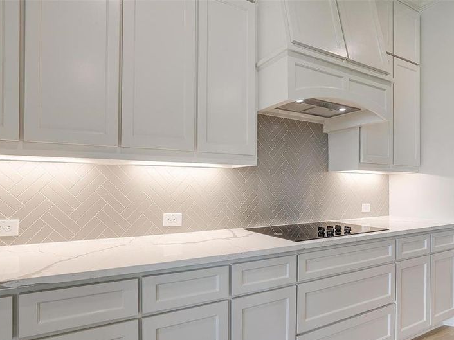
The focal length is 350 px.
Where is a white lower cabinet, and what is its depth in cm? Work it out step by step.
Position in the image: (413, 296)
Edge pixels: (409, 337), (415, 258)
Apparent span = sqrt((415 - 409)^2 + (337 - 258)^2) = 79 px
Real span ≈ 61.0 cm
Depth = focal length * real span / apparent span = 350 * 61.0 / 79 = 270.3 cm
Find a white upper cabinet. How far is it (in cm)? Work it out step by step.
Position in the image: (406, 113)
Edge pixels: (406, 62), (408, 164)
Apparent span = sqrt((408 - 406)^2 + (164 - 62)^2) = 102 px
Real span ≈ 92.6 cm
Depth = focal length * real span / apparent span = 350 * 92.6 / 102 = 317.7 cm
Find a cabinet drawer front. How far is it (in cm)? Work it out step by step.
Position in the image: (76, 306)
Edge pixels: (18, 317), (137, 295)
Apparent span = sqrt((137 - 18)^2 + (317 - 295)^2) = 121 px
Real span ≈ 54.2 cm
Depth = focal length * real span / apparent span = 350 * 54.2 / 121 = 156.8 cm
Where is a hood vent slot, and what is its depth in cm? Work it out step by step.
Position in the image: (317, 108)
Edge pixels: (276, 107), (359, 110)
Apparent span = sqrt((359 - 276)^2 + (110 - 107)^2) = 83 px
Real span ≈ 63.2 cm
Depth = focal length * real span / apparent span = 350 * 63.2 / 83 = 266.5 cm
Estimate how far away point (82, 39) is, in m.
1.845
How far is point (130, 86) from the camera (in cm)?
195.8
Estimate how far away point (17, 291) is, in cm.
149.9
